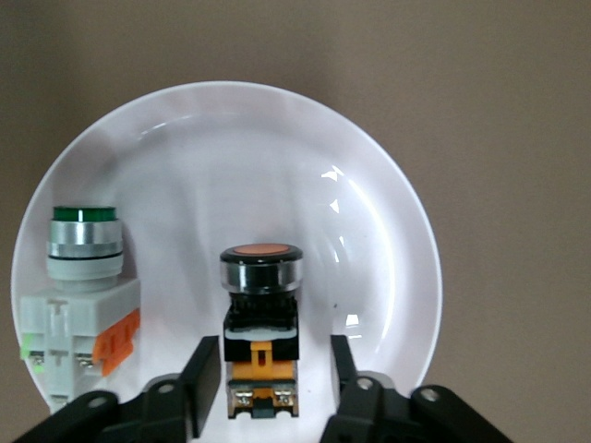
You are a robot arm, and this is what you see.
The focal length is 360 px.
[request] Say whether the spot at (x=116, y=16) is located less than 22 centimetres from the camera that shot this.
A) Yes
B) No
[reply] A
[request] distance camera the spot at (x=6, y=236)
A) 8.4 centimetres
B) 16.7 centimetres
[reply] B
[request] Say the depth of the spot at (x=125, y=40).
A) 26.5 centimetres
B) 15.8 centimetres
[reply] B
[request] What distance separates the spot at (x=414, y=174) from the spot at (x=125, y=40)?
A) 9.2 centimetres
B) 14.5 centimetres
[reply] B
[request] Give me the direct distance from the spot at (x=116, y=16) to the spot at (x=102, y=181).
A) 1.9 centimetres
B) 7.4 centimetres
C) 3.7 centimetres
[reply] B
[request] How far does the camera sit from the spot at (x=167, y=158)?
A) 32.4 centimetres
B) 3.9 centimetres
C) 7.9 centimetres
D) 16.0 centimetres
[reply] D
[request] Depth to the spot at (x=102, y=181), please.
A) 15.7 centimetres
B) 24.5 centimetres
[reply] A
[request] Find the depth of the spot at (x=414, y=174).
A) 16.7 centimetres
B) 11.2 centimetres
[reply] A
